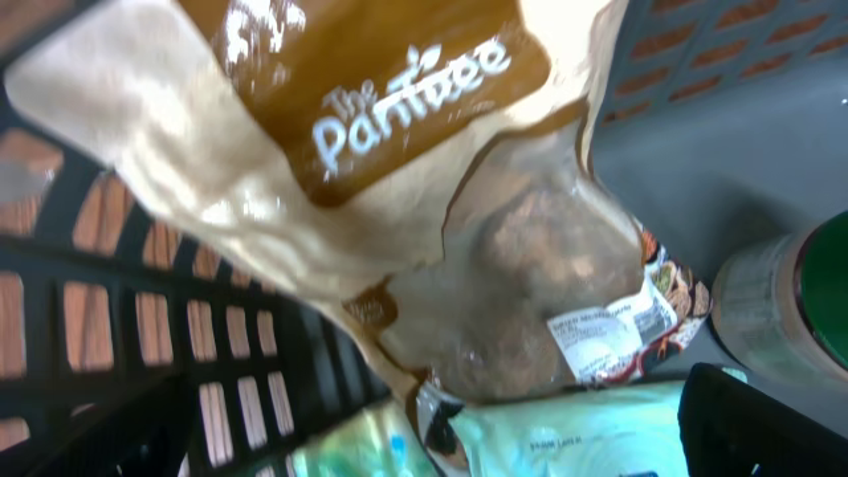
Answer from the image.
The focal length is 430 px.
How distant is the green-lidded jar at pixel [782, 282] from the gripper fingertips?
15cm from the fingertips.
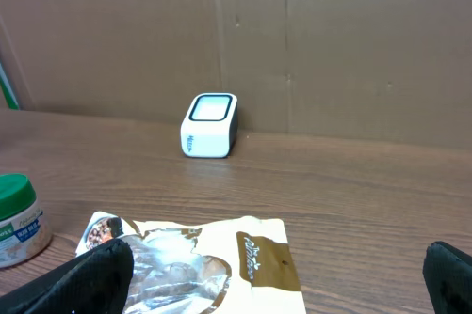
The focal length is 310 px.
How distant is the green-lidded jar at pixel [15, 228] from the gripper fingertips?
37cm from the fingertips.
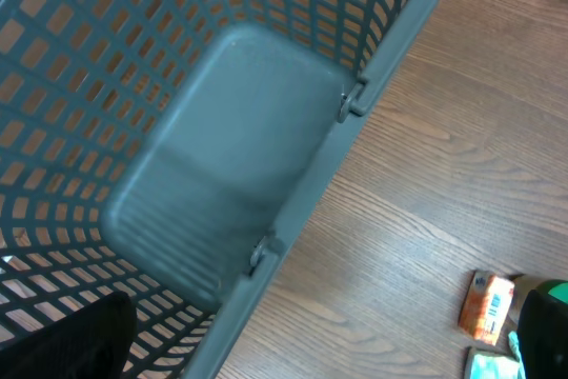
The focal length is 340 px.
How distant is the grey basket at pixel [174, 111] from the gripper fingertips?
44cm from the fingertips.
